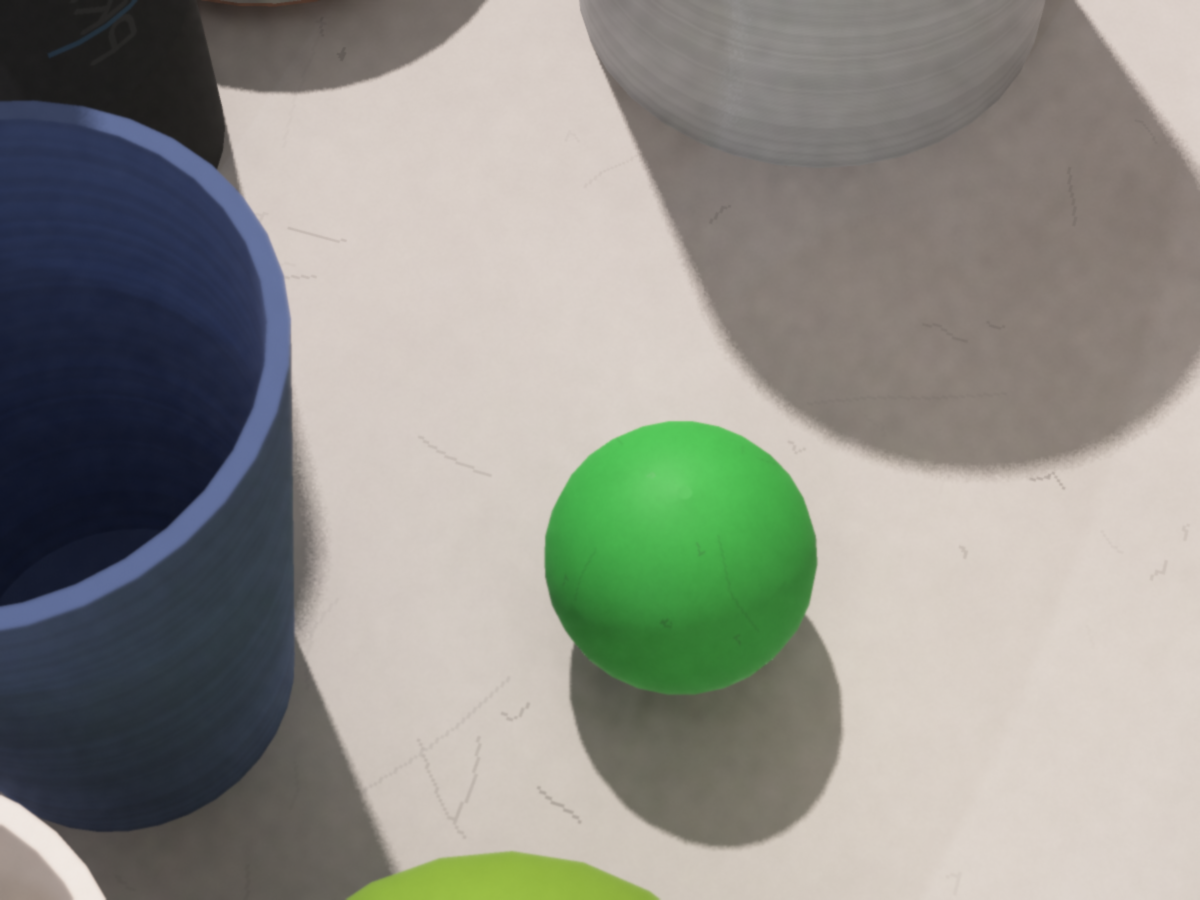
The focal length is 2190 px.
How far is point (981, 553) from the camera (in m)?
0.367
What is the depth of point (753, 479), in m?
0.329
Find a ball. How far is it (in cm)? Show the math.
Pixel: (680, 557)
Edge pixels: (681, 421), (681, 693)
Size in the image = 693 − 421 = 272 px
Actual size ≈ 4.2 cm
Distance from the camera = focal length × actual size / size in the image = 2190 × 4.2 / 272 = 33.8 cm
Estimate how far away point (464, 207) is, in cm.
40.2
